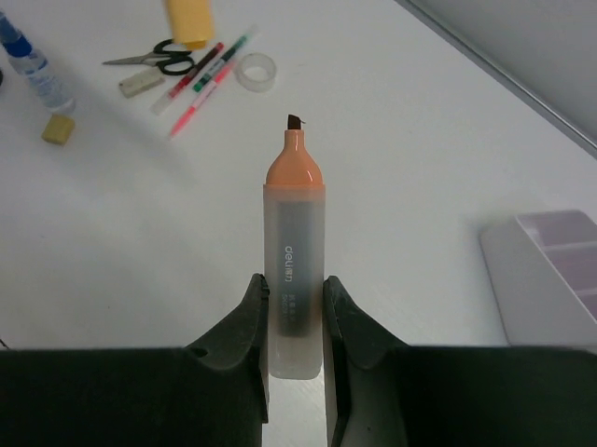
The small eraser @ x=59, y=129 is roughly 0.03 m across.
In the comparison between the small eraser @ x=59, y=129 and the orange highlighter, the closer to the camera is the orange highlighter.
